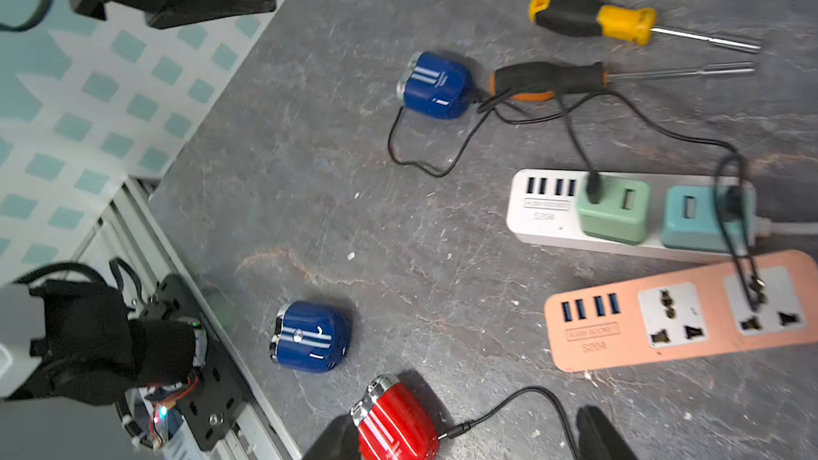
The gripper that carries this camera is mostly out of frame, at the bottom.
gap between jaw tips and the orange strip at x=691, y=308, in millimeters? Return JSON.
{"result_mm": 208}

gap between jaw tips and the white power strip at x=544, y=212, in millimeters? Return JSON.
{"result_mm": 220}

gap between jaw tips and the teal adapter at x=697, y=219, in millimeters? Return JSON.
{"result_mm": 184}

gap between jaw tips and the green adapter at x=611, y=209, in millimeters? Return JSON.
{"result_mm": 173}

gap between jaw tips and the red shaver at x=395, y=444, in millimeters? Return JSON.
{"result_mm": 229}

